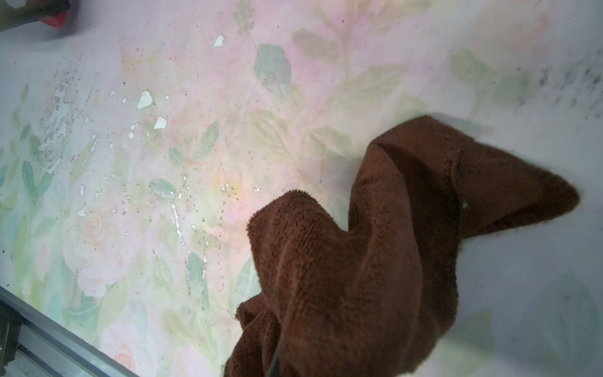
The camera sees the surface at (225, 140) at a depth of 19.0 centimeters.
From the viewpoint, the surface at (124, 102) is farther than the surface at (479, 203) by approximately 11.6 centimeters.
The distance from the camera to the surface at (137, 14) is 24.1 centimeters.
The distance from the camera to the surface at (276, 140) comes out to 17.5 centimeters.
